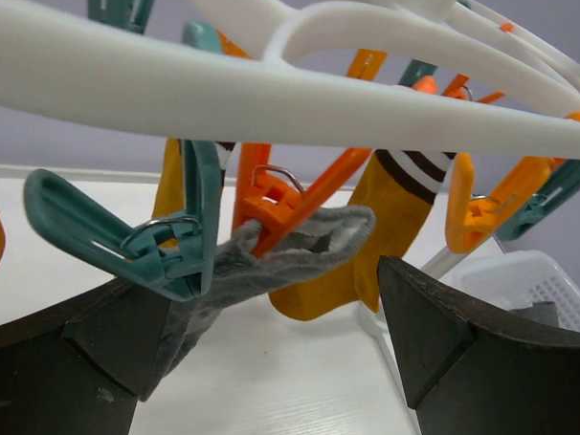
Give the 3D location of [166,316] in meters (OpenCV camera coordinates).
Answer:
(-0.048, 0.038, 0.144)

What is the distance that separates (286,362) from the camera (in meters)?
0.471

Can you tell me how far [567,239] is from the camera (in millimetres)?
724

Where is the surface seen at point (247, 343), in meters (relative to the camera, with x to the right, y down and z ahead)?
(-0.054, 0.159, 0.468)

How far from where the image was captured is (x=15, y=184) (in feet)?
1.617

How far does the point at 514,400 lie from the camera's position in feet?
0.206

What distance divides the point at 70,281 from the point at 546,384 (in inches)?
19.36

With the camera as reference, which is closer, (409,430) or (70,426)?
(70,426)

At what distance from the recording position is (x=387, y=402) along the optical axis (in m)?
0.483

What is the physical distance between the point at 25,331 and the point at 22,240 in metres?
0.461

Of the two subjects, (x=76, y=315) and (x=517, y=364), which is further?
(x=76, y=315)

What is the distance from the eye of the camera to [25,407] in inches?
2.67

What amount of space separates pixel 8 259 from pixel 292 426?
1.260ft

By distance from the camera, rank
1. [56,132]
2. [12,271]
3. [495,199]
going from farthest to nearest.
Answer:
[56,132]
[12,271]
[495,199]

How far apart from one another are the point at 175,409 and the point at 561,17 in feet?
2.378

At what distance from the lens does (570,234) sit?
28.22 inches

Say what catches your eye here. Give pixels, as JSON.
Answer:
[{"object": "orange clip", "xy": [273, 203]}, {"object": "teal clip", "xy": [167, 247]}, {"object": "dark grey sock", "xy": [287, 247]}, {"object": "mustard sock", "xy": [392, 218]}]

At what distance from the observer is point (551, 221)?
751mm
